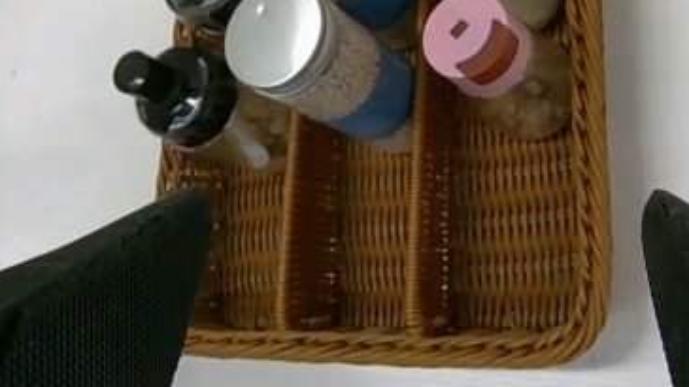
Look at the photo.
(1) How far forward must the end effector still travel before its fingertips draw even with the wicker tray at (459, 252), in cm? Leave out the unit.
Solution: 14.3
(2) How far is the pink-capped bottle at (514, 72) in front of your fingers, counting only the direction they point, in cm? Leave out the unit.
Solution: 17.4
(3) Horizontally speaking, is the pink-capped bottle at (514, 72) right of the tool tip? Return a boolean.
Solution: True
